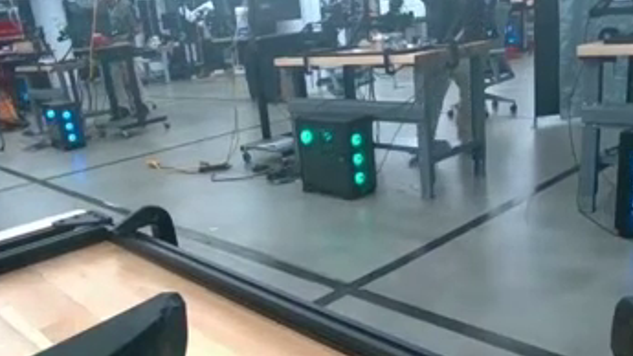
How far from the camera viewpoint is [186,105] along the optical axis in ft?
17.93

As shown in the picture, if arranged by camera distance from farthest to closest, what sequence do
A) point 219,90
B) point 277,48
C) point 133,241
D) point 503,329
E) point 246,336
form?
point 219,90 → point 277,48 → point 503,329 → point 133,241 → point 246,336

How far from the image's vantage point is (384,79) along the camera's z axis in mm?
3759

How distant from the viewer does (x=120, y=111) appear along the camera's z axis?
5.34 m

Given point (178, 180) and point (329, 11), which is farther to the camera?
point (178, 180)

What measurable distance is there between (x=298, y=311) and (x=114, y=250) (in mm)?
338

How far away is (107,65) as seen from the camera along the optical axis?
204.13 inches

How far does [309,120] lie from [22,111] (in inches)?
120.90

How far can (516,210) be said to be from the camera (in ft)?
9.87

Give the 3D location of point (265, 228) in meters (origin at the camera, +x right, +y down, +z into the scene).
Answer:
(-0.270, 0.275, 3.179)

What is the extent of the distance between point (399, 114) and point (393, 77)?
16.53 inches

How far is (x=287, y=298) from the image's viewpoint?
0.52m

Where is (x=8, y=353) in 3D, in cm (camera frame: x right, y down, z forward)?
(-26.5, 15.2, 51.2)

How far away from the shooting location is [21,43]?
4990mm

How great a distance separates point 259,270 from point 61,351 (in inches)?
102.50

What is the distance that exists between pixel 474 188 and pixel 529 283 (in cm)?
125.6

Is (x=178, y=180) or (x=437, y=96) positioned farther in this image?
(x=178, y=180)

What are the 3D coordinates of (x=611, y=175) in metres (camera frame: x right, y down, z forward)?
(1.546, -0.013, 3.031)

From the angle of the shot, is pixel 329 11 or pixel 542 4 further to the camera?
pixel 542 4

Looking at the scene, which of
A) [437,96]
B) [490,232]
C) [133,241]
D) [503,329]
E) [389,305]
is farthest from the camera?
[437,96]

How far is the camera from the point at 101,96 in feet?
17.86

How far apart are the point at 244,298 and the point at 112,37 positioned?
4998 mm

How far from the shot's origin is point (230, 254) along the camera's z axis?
2.88 metres
